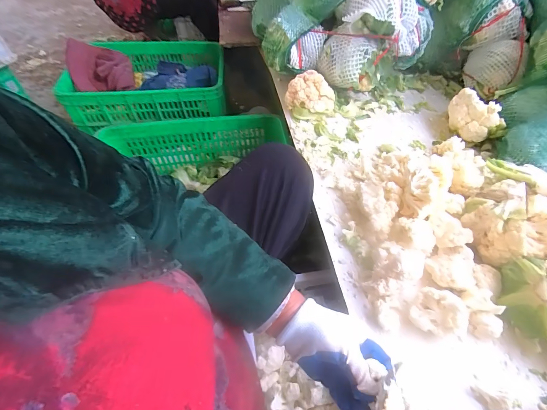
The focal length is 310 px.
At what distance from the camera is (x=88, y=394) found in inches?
7.87

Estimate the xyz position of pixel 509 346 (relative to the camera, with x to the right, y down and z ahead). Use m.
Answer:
(0.379, 0.227, 0.453)

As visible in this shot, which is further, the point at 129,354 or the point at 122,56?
the point at 122,56

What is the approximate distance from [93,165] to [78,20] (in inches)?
88.79

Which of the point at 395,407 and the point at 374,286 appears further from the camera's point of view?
the point at 374,286

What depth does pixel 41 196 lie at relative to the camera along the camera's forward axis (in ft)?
0.679

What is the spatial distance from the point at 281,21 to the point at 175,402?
0.858 m

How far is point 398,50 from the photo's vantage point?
0.760 meters

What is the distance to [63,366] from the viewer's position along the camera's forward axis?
0.194 meters

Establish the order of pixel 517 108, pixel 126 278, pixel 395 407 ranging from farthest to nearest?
1. pixel 517 108
2. pixel 395 407
3. pixel 126 278

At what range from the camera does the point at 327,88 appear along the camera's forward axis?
2.560 feet

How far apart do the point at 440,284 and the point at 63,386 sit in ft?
1.637

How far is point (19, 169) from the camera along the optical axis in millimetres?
202

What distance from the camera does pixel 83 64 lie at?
3.815 ft

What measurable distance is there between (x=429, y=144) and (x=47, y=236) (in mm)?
785

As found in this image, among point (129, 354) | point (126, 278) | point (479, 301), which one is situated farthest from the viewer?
point (479, 301)

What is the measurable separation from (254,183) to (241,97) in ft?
3.407

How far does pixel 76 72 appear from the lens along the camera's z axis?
1.137 meters

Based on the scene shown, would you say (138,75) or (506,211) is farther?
(138,75)

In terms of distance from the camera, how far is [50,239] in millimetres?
208

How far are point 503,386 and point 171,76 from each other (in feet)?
3.954

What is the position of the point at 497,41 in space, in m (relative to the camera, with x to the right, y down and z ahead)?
(0.600, -0.440, 0.760)

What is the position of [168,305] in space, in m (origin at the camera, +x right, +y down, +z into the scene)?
(-0.085, 0.083, 0.264)
